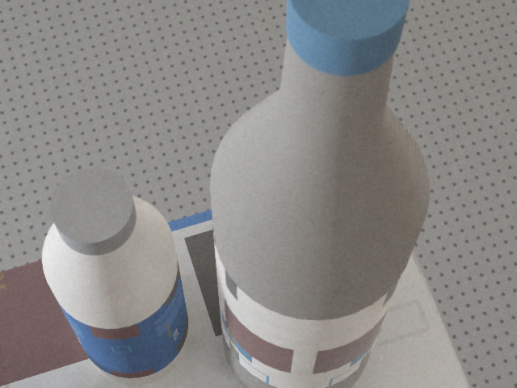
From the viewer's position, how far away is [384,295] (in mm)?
377

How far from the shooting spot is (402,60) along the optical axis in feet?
5.480

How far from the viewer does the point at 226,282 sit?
0.393 m

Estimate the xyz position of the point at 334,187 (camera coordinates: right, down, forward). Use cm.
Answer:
(2.3, -0.2, 31.0)

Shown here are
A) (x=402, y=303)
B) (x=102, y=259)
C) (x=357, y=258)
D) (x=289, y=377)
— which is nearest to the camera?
(x=357, y=258)

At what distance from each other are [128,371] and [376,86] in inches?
10.28

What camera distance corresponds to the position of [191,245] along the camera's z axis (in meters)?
0.545

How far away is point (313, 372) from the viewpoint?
1.451 ft

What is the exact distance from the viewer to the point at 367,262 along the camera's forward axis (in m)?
0.336

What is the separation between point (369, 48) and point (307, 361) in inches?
8.07

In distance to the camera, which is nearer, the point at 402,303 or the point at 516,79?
the point at 402,303

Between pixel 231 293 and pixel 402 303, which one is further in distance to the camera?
pixel 402 303

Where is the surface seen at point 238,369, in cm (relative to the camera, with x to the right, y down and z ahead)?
(-0.9, 8.4, 49.4)

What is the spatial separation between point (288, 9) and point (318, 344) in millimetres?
183

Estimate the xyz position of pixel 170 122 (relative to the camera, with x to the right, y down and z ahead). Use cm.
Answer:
(-13.8, -11.3, 162.0)

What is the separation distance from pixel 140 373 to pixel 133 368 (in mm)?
12

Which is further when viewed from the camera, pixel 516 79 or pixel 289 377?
pixel 516 79

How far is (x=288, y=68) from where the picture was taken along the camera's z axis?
0.276 m

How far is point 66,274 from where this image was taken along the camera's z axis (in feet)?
1.310

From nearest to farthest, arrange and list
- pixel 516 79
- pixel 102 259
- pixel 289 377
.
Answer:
pixel 102 259 < pixel 289 377 < pixel 516 79

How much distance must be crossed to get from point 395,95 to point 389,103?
0.016 m

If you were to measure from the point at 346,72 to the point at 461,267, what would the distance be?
130.5cm

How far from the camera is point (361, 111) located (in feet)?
0.917
